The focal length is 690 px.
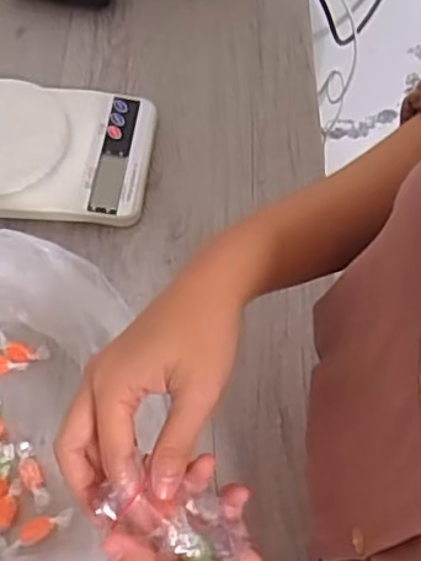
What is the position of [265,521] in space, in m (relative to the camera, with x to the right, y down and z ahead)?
(0.038, 0.159, 0.458)

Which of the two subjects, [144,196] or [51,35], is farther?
[51,35]

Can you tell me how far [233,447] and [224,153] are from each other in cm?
26.1

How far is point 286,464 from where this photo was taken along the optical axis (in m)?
0.472

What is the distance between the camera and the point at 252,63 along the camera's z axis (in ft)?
2.162

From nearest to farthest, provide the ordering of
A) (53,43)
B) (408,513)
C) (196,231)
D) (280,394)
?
(408,513)
(280,394)
(196,231)
(53,43)

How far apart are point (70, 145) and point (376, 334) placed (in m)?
0.384

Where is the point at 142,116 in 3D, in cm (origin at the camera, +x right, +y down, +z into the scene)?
(-5.8, -14.5, 61.0)

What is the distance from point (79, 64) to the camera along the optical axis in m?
0.658

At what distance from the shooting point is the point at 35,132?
1.938 feet

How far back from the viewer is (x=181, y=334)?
0.329 m

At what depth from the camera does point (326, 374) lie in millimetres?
361

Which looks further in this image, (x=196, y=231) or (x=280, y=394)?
(x=196, y=231)

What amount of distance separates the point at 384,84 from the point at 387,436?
0.819 metres

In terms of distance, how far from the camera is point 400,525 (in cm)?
25.5

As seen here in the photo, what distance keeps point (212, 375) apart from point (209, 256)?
0.059 m

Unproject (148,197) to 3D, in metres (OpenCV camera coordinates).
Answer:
(-0.050, -0.070, 0.580)

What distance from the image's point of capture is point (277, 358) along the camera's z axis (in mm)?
504

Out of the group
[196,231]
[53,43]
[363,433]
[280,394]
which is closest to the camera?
[363,433]

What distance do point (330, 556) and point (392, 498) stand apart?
0.251ft

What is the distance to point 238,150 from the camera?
609 millimetres

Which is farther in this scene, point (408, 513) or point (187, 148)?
point (187, 148)

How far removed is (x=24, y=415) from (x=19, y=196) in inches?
6.83
